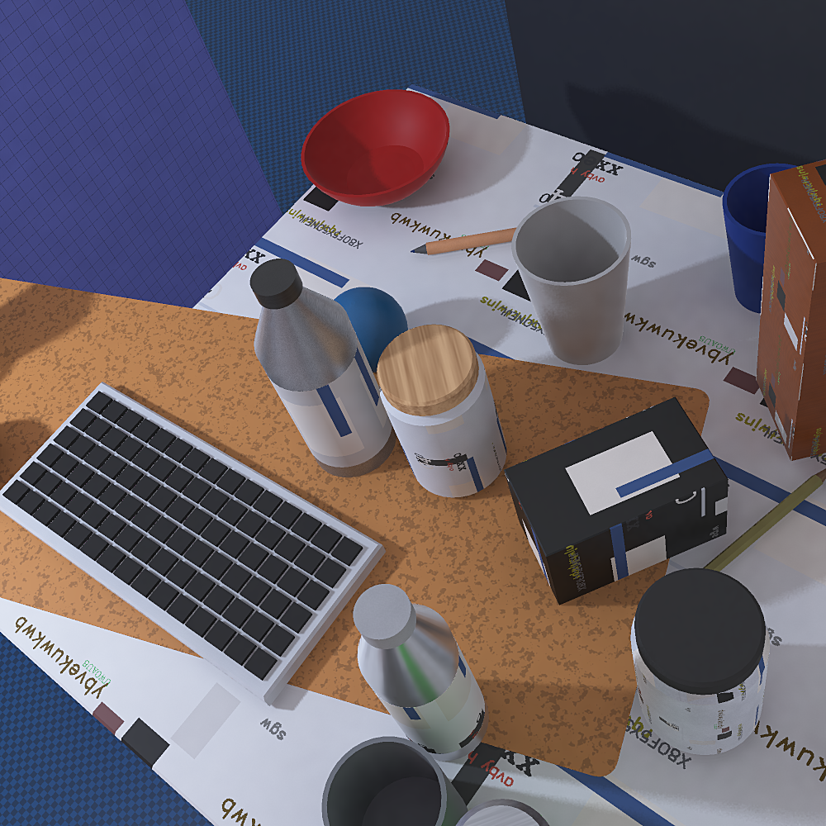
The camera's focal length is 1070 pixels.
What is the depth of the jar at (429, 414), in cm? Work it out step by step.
Physical size: about 6.8 cm
Edge pixels: (393, 427), (492, 394)
Apparent size = sqrt((492 - 393)^2 + (427 - 394)^2) = 104 px
Distance = focal length * physical size / apparent size = 1070 * 6.8 / 104 = 70.0 cm
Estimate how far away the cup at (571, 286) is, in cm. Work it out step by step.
Physical size: about 12.3 cm
Edge pixels: (571, 197), (571, 363)
Apparent size = 363 - 197 = 166 px
Distance = focal length * physical size / apparent size = 1070 * 12.3 / 166 = 79.3 cm
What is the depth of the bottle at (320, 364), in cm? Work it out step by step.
Physical size: about 6.3 cm
Edge pixels: (276, 390), (359, 343)
Apparent size = sqrt((359 - 276)^2 + (390 - 343)^2) = 95 px
Distance = focal length * physical size / apparent size = 1070 * 6.3 / 95 = 71.0 cm
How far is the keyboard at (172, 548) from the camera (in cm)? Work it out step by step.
Physical size: about 13.0 cm
Edge pixels: (131, 606), (237, 460)
Apparent size = sqrt((237 - 131)^2 + (606 - 460)^2) = 180 px
Distance = focal length * physical size / apparent size = 1070 * 13.0 / 180 = 77.3 cm
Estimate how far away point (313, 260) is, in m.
0.924
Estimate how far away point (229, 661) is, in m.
0.712
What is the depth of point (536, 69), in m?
1.157
